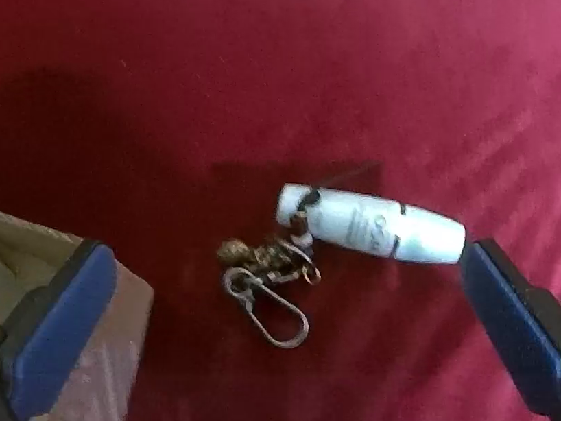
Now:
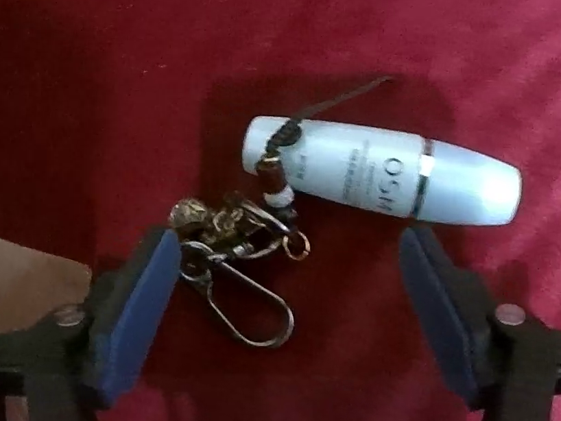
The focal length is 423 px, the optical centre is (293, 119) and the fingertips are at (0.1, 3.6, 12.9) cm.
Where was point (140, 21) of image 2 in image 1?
[183, 101]
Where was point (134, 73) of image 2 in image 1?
[177, 143]
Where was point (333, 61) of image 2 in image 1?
[336, 147]
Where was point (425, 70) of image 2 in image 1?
[404, 156]
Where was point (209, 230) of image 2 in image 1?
[250, 261]
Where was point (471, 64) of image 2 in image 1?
[437, 153]
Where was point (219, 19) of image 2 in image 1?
[247, 108]
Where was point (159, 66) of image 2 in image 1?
[199, 139]
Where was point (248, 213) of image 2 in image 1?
[280, 250]
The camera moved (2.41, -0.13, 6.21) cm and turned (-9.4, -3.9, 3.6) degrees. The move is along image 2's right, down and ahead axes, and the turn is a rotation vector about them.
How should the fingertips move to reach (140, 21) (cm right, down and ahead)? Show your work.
Match in image 1: (183, 101)
Lens distortion: too large to triangulate
Estimated depth ≈ 18.3 cm
Right of the camera ≈ -7.1 cm
Down from the camera ≈ -4.5 cm
From the fingertips = (right, down, depth) - fingertips = (-7.1, -4.5, 18.3) - (0.1, 3.6, 12.9) = (-7.2, -8.1, 5.4) cm
Between the fingers? no
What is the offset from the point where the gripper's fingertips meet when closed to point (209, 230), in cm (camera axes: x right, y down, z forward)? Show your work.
Match in image 1: (250, 261)
Lens distortion: small
Corrected for the turn = (250, 261) rotated by (9.4, 3.9, -3.6) degrees = (287, 188)
Parallax in x = 287 - 209 = 78 px
Pixels from centre = 287 - 293 = -6 px
Depth = (focal length * move right - pixels from centre * move ahead) / parallax = (423 * 2.41 - (-6) * 6.21) / 78 = (1019.43 - (-37.26)) / 78 = 1056.69 / 78 = 13.5 cm
Right of the camera ≈ -2.8 cm
Down from the camera ≈ 3.7 cm
From the fingertips = (right, down, depth) - fingertips = (-2.8, 3.7, 13.5) - (0.1, 3.6, 12.9) = (-2.9, 0.1, 0.6) cm
Between the fingers? maybe
